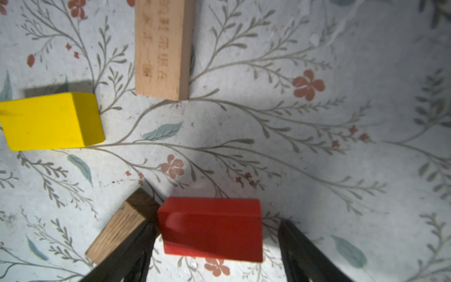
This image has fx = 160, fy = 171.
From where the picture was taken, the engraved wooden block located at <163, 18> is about 72 mm away.
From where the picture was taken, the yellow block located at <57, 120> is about 92 mm away.
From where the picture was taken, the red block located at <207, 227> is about 88 mm away.
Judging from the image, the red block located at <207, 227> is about 58 mm long.
